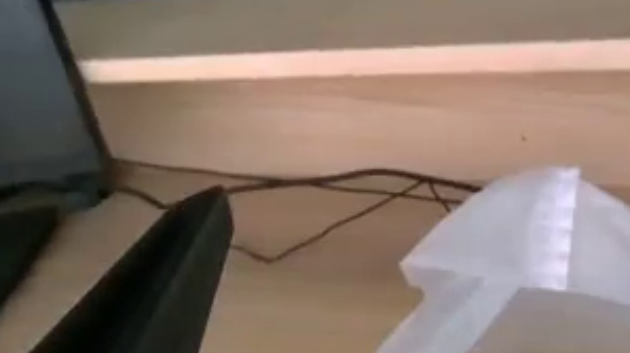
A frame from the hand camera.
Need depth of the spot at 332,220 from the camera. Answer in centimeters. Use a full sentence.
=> Along the camera's viewing axis, the spot at 332,220 is 55.5 cm out.
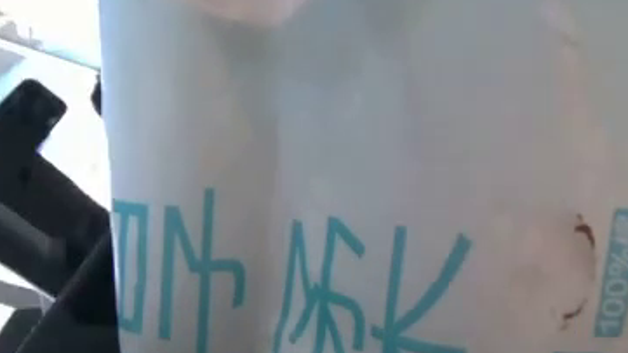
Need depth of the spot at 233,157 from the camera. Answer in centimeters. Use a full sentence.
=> Along the camera's viewing axis, the spot at 233,157 is 6.7 cm out.
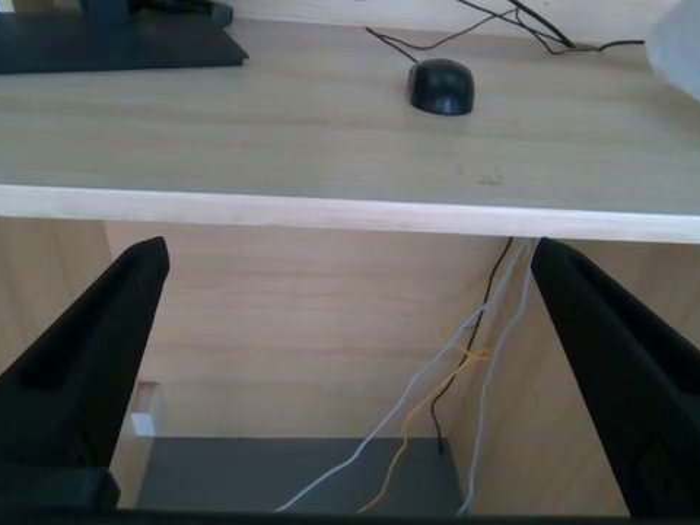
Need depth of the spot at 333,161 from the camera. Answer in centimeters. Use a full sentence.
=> Along the camera's viewing axis, the spot at 333,161 is 26.9 cm out.
